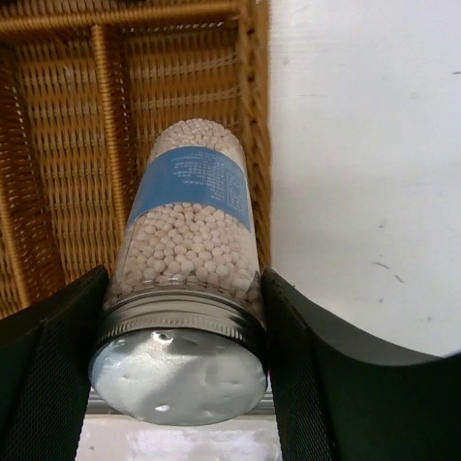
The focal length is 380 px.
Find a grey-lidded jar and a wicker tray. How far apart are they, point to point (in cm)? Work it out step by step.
Grey-lidded jar: at (179, 356), depth ≈ 10.1 cm
Wicker tray: at (44, 97), depth ≈ 29.6 cm
Difference across the image ≈ 18.3 cm
Depth difference = 29.6 − 10.1 = 19.5 cm
Distance = √(difference across the image² + depth difference²) = √(18.3² + 19.5²) = 26.7 cm
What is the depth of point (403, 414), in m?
0.054
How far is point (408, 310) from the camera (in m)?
0.350
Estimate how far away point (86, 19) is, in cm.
22.8
